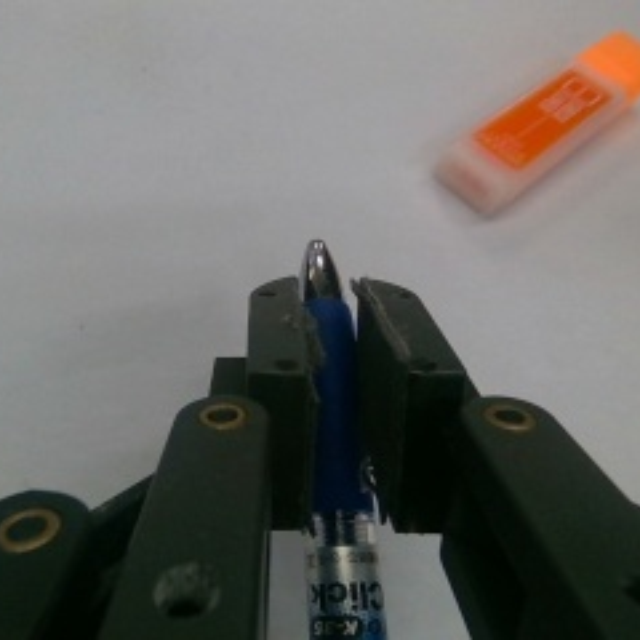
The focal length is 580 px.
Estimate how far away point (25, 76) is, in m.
0.182
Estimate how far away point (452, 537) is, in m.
0.077
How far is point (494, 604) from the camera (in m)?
0.066
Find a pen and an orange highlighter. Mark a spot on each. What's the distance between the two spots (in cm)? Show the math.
Pen: at (342, 564), depth ≈ 8.1 cm
Orange highlighter: at (526, 140), depth ≈ 18.2 cm
Difference in the image plane ≈ 11.6 cm
Depth difference = 18.2 - 8.1 = 10.1 cm
Total distance = √(difference in the image plane² + depth difference²) = √(11.6² + 10.1²) = 15.4 cm
